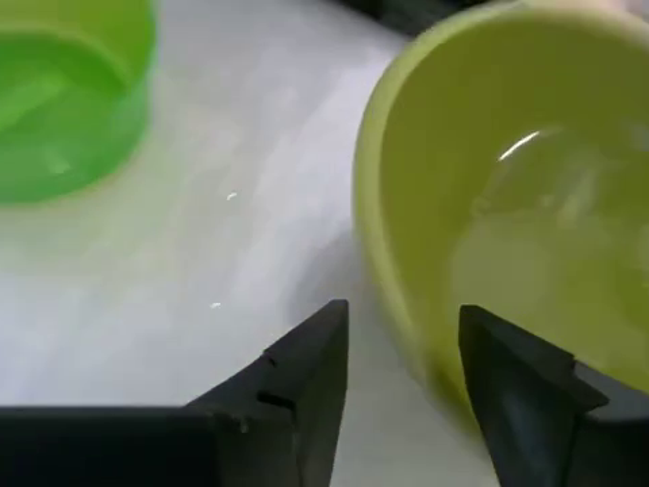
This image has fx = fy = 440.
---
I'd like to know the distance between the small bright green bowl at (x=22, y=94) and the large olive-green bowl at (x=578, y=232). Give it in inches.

About 9.6 inches.

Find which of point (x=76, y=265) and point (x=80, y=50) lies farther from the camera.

Point (x=80, y=50).

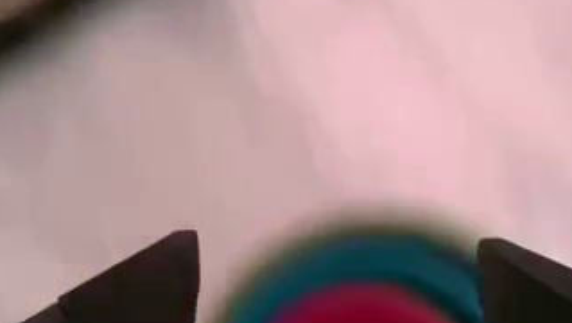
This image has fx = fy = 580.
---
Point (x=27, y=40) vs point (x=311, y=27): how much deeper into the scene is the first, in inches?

About 5.2 inches.

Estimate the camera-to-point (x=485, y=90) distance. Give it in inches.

About 14.7 inches.

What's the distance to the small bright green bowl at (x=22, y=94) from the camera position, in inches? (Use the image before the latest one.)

About 7.7 inches.

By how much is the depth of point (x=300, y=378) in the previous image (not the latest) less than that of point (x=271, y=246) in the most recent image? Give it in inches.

12.2 inches.

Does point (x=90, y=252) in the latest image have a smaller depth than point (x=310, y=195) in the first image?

No.

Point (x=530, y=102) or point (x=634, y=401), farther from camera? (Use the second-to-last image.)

Point (x=530, y=102).

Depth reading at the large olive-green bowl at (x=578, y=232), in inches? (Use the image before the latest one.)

About 7.0 inches.

